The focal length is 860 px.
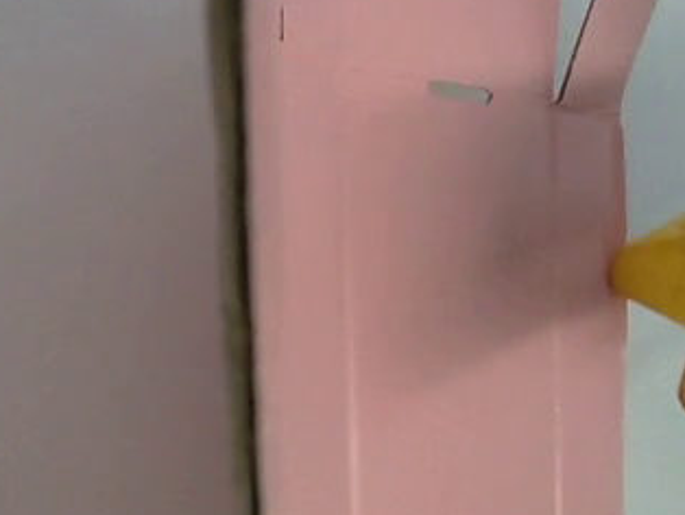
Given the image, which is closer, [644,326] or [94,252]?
[94,252]

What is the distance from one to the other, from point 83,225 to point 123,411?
43 mm

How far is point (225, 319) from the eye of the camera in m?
0.212

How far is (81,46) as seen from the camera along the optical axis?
0.662ft

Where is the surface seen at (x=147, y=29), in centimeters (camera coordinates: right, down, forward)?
(-5.0, -5.9, 21.9)

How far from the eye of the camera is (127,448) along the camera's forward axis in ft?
0.611

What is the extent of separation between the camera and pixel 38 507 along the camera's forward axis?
6.58 inches

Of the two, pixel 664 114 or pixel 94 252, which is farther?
pixel 664 114

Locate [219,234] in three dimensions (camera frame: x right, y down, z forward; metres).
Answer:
(-0.032, -0.006, 0.220)

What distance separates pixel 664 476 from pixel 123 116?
0.939 ft

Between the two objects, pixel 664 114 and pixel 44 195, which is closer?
pixel 44 195

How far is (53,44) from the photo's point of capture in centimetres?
19.6

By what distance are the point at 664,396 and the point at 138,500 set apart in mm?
278

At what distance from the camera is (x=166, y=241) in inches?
8.18

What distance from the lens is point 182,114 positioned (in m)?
0.221

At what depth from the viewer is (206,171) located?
0.731 ft

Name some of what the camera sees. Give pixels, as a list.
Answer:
- paper box (446, 321)

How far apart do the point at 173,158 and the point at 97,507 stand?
0.088 meters
